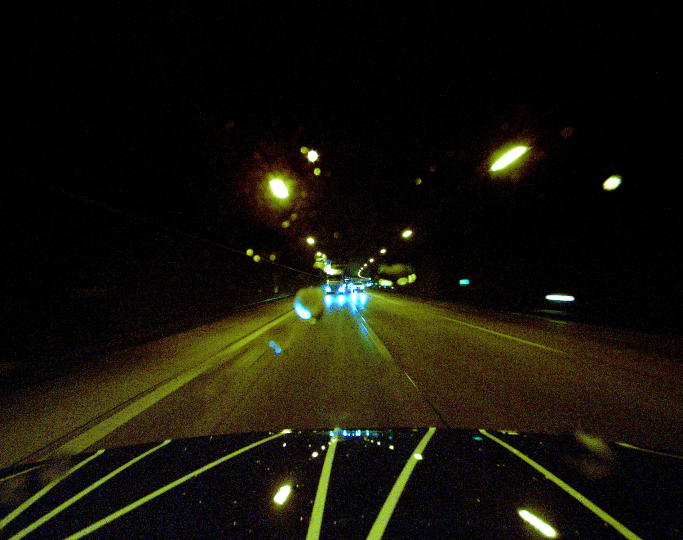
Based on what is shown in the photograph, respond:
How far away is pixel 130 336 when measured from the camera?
27.7 ft

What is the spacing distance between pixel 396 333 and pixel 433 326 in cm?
207

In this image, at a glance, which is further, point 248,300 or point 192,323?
point 248,300

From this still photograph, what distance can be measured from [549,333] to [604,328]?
1.95m

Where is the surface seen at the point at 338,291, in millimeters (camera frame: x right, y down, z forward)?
(-489, 3224, 43014)

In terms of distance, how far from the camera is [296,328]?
10.5 m

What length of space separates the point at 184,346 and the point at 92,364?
2050 millimetres

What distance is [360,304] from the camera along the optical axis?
73.5ft

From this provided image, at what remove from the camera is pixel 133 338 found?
841 centimetres

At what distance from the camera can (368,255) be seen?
3571cm

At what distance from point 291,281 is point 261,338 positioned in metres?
29.3

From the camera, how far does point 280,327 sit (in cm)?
1078

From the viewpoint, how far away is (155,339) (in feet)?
27.0

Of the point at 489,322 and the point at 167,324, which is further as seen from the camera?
the point at 489,322

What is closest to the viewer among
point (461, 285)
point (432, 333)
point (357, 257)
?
point (432, 333)

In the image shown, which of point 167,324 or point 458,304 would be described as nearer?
point 167,324

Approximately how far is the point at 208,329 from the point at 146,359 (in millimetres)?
4345

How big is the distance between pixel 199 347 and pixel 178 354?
799 millimetres

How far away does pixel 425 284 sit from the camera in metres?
31.8

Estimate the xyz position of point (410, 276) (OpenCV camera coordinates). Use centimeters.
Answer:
(935, 85, 3873)

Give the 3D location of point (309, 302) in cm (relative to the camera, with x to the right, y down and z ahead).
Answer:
(-280, 281, 2432)

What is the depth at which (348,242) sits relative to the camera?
27983mm

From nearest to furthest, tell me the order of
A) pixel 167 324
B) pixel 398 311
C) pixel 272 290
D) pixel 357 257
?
pixel 167 324 → pixel 398 311 → pixel 272 290 → pixel 357 257
